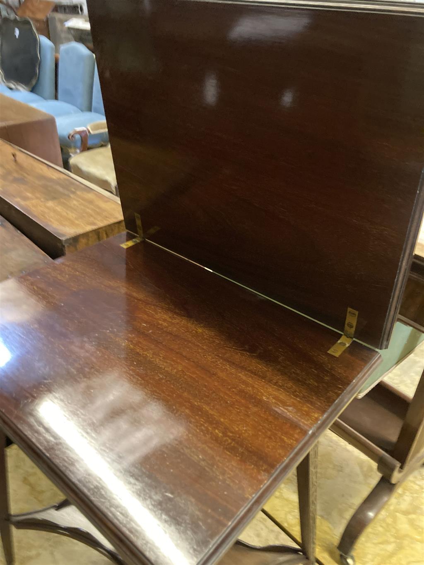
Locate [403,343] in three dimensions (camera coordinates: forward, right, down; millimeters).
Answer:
(1074, 475, 151)

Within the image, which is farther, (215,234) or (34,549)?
(34,549)

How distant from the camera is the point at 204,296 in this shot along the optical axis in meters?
0.74

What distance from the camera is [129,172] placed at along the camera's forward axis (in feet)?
2.68

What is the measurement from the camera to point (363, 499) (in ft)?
3.99

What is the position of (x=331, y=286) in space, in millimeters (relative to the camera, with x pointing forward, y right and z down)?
(617, 169, 5)

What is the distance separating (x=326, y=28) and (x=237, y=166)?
0.21 m

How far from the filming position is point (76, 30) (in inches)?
151

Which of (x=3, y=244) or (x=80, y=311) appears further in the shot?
(x=3, y=244)

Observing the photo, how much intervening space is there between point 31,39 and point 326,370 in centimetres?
434

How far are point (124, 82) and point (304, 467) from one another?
74cm

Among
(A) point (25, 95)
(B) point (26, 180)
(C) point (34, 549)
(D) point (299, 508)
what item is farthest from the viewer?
(A) point (25, 95)

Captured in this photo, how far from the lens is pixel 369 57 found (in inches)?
17.4

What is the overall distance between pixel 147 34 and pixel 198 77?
0.36 ft

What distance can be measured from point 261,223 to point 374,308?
8.0 inches

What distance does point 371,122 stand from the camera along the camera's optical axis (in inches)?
18.4

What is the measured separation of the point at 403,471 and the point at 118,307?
0.82 metres

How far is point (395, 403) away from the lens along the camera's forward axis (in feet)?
3.95

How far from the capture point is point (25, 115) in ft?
6.48

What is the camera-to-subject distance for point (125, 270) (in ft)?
2.65

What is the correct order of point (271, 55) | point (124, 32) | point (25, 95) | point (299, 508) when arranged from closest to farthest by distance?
point (271, 55)
point (124, 32)
point (299, 508)
point (25, 95)

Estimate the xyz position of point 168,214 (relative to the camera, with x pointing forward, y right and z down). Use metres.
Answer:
(0.80, -0.08, -0.13)
